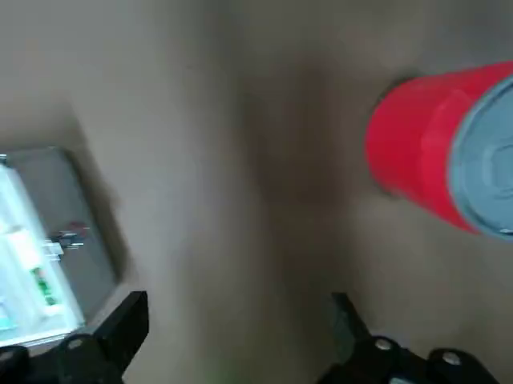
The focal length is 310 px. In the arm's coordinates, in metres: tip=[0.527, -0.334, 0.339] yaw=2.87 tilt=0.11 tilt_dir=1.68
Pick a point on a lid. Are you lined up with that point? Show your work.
Lid: pixel (482, 156)
Spot straight below the gripper: (247, 179)
Offset right in the picture ≈ 0.216 m
Offset up in the picture ≈ 0.056 m
Picture right, in the arm's axes = (cos(yaw), sin(yaw)) = (cos(2.87), sin(2.87)) = (-0.963, 0.268)
Picture up, in the arm's axes = (-sin(yaw), cos(yaw)) = (-0.268, -0.963)
Move = offset right × picture right + offset up × picture up = 0.216 × (-0.963, 0.268) + 0.056 × (-0.268, -0.963) = (-0.223, 0.004) m
New position = tip + move = (0.527, -0.334) + (-0.223, 0.004) = (0.304, -0.330) m
Length of the move = √((-0.223)² + 0.004²) = 0.223 m
Lined up (within 0.02 m)? 0.223 ≥ 0.02, so no
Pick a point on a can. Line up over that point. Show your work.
Can: pixel (438, 136)
Spot straight below the gripper: (247, 179)
Offset right in the picture ≈ 0.186 m
Offset up in the picture ≈ 0.073 m
Picture right, in the arm's axes = (cos(yaw), sin(yaw)) = (cos(2.87), sin(2.87)) = (-0.963, 0.268)
Picture up, in the arm's axes = (-sin(yaw), cos(yaw)) = (-0.268, -0.963)
Move = offset right × picture right + offset up × picture up = 0.186 × (-0.963, 0.268) + 0.073 × (-0.268, -0.963) = (-0.199, -0.020) m
New position = tip + move = (0.527, -0.334) + (-0.199, -0.020) = (0.328, -0.354) m
Length of the move = √((-0.199)² + (-0.020)²) = 0.200 m
Lined up to begin with (within 0.02 m)? 0.200 ≥ 0.02, so no
